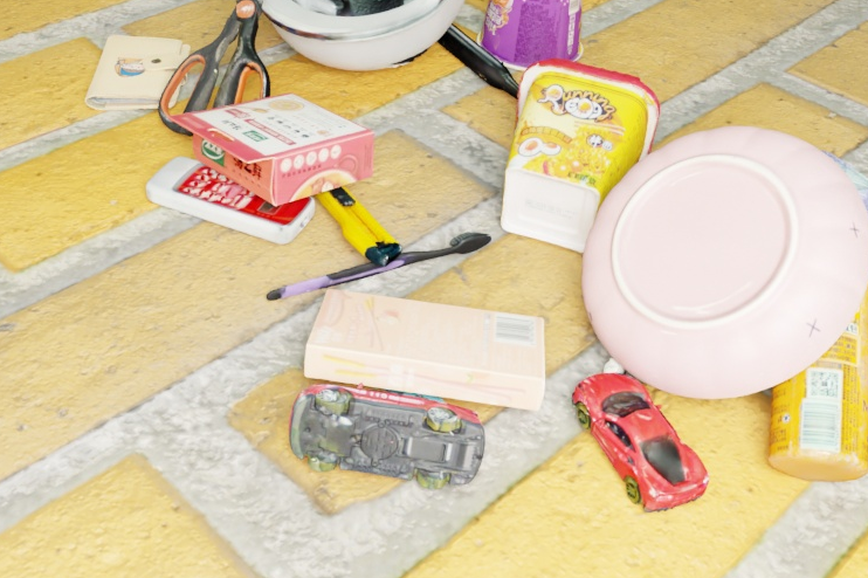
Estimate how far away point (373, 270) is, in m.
0.812
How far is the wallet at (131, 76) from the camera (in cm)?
101.7
